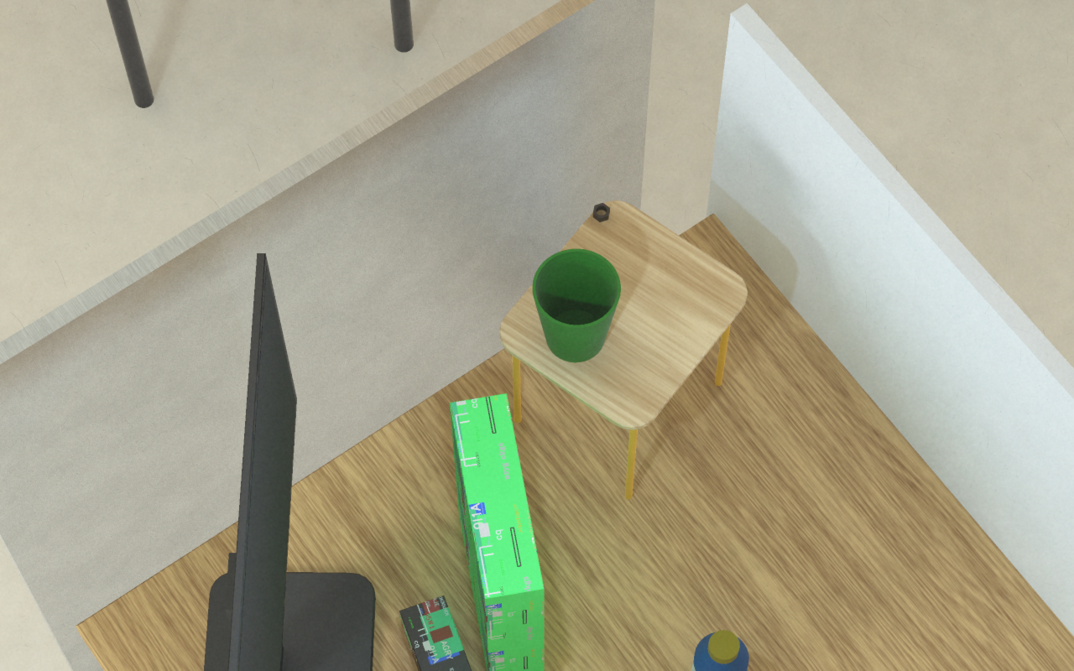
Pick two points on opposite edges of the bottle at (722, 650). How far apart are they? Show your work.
True span ~ 5.0 cm
Opposite edges: (696, 650), (747, 650)
Apparent span = 747 - 696 = 51 px
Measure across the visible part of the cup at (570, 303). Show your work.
True span ~ 11.0 cm
Opposite edges: (554, 354), (588, 251)
Apparent span = sqrt((588 - 554)**2 + (354 - 251)**2) = 108 px
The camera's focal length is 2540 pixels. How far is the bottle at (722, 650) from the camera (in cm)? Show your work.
Depth = focal length * true span / apparent span = 2540 * 5.0 / 51 = 249.0 cm
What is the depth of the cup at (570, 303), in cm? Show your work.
Depth = focal length * true span / apparent span = 2540 * 11.0 / 108 = 258.7 cm
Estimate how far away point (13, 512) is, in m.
2.656
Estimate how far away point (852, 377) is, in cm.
270.9
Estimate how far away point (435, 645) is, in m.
2.539
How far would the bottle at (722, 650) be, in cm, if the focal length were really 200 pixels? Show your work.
Depth = focal length * true span / apparent span = 200 * 5.0 / 51 = 19.6 cm
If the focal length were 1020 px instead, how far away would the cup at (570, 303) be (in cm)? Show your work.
Depth = focal length * true span / apparent span = 1020 * 11.0 / 108 = 103.9 cm
